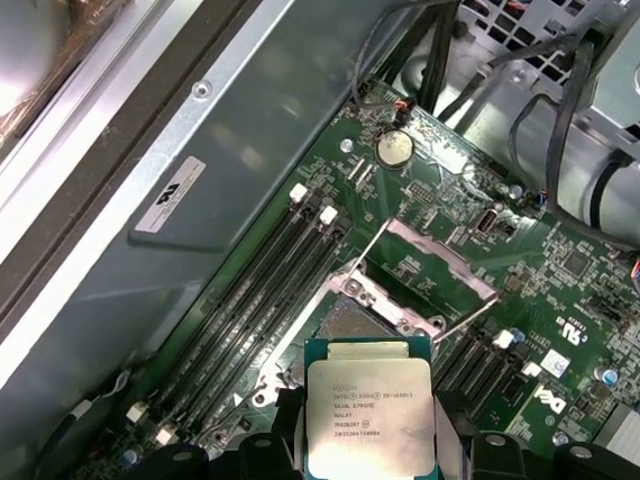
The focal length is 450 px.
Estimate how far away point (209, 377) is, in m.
0.25
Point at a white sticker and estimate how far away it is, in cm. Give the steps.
Position in the image: (184, 178)
Opposite edges: (144, 231), (198, 159)
Span in the image = √((198 − 144)² + (231 − 159)²) = 90 px
Physical span ≈ 3.0 cm
Depth = focal length × physical span / span in the image = 450 × 3.0 / 90 = 15.0 cm
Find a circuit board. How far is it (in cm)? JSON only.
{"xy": [572, 315], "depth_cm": 25.1}
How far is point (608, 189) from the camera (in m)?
0.27
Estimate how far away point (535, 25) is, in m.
0.23
